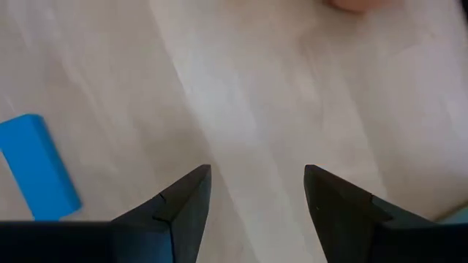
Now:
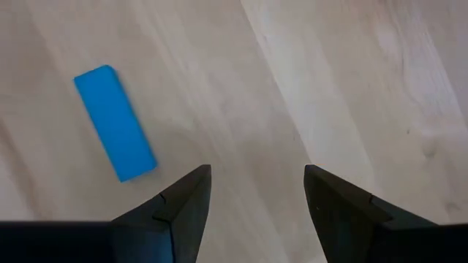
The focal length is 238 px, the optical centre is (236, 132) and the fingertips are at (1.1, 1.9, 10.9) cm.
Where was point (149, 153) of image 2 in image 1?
[71, 197]
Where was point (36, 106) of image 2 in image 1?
out of view
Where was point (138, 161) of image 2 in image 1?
[58, 202]
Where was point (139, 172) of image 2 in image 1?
[60, 214]
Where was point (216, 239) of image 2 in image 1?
out of view
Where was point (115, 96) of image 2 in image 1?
[38, 144]
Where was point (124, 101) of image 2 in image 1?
[47, 149]
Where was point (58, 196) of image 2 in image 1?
out of view
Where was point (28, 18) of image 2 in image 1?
out of view
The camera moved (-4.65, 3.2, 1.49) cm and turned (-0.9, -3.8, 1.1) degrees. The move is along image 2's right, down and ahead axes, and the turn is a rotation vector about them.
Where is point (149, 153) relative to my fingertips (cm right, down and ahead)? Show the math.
In image 1: (71, 197)
Lens distortion: small
With the camera's turn undone = (71, 197) rotated by (0.9, 3.8, -1.1) degrees = (95, 193)
Shift in x = 95 - 149 = -54 px
Pixels from centre = 95 - 236 = -141 px
Depth = (focal length * move right - pixels from centre * move ahead) / shift = (238 * (-4.65) - (-141) * 1.49) / (-54) = (-1106.7 - (-210.09)) / (-54) = -896.61 / (-54) = 16.6 cm
Right of the camera = (x - centre x) * depth / focal length = (149 - 236) * 16.6 / 238 = -6.1 cm
Down from the camera = (y - centre y) * depth / focal length = (153 - 132) * 16.6 / 238 = 1.5 cm
From the fingertips = (right, down, depth) - fingertips = (-6.1, 1.5, 16.6) - (1.1, 1.9, 10.9) = (-7.2, -0.4, 5.7) cm
Between the fingers? no
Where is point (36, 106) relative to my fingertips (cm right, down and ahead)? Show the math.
In image 1: out of view, so can't triangulate
Depth ≈ 16.1 cm
Right of the camera ≈ -13.8 cm
Down from the camera ≈ -1.8 cm
From the fingertips = (right, down, depth) - fingertips = (-13.8, -1.8, 16.1) - (1.1, 1.9, 10.9) = (-14.9, -3.7, 5.2) cm
Between the fingers? no
